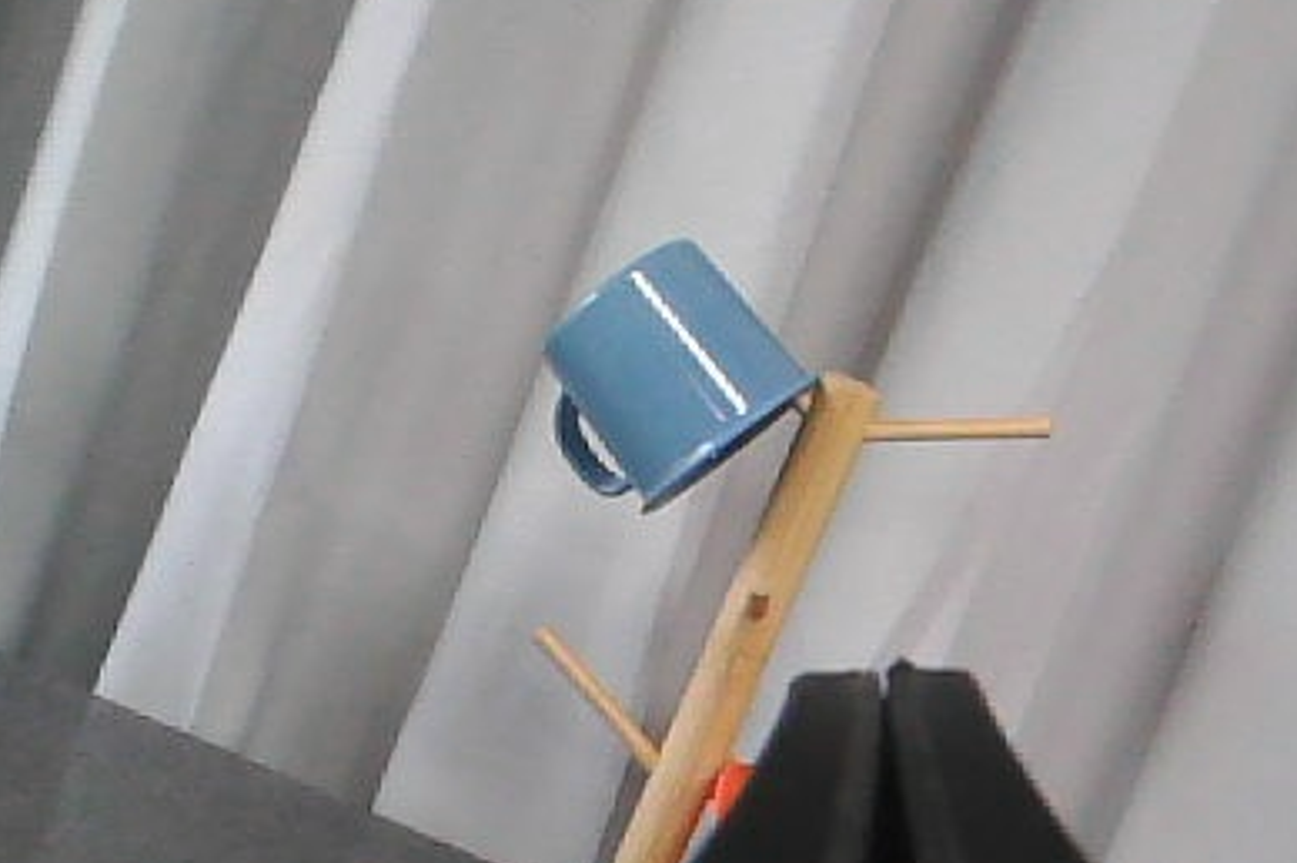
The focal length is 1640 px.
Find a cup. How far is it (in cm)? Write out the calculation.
Pixel: (670, 366)
Opposite edges: (588, 299), (723, 457)
Apparent size = sqrt((723 - 588)^2 + (457 - 299)^2) = 208 px
True size ≈ 6.8 cm
Distance from the camera = focal length * true size / apparent size = 1640 * 6.8 / 208 = 53.6 cm
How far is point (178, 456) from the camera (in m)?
0.76
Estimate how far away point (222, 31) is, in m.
0.72
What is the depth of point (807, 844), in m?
0.09
